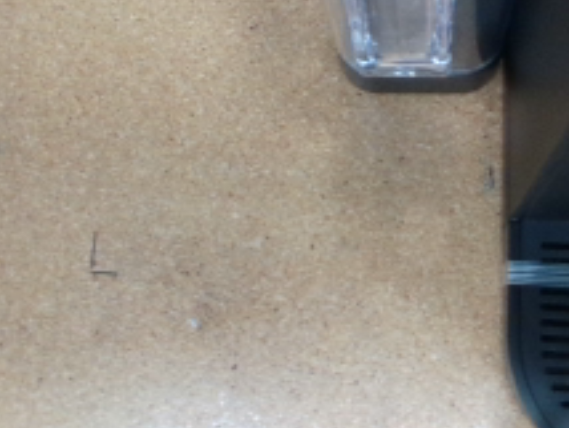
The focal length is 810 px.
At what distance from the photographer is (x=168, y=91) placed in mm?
412

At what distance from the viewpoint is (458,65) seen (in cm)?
36.1

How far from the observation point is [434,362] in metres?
0.367

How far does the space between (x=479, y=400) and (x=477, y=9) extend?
17.0 centimetres

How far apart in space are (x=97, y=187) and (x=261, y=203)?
0.083 metres

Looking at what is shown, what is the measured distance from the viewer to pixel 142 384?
1.278 feet

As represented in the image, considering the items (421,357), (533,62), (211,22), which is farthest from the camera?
(211,22)

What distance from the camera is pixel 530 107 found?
10.94 inches

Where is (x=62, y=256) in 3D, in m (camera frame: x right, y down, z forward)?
(-0.108, 0.021, 0.407)

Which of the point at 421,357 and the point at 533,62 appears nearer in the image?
the point at 533,62

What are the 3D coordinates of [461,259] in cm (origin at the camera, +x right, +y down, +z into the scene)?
(8.2, 2.1, 37.3)

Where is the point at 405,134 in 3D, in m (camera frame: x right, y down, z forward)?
(0.058, -0.038, 0.387)

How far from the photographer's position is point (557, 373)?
0.331 metres

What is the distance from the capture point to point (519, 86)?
0.309m

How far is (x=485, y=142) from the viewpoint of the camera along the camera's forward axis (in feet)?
1.244

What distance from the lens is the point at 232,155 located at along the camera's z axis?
401mm

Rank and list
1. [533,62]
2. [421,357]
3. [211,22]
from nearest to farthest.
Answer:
[533,62] < [421,357] < [211,22]

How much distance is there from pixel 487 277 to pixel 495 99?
0.085 m

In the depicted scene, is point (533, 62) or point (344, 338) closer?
point (533, 62)

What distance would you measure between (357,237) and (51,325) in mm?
153

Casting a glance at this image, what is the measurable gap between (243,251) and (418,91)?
0.114 meters

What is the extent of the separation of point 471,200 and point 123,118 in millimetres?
177

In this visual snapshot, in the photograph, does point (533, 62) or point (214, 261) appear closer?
point (533, 62)
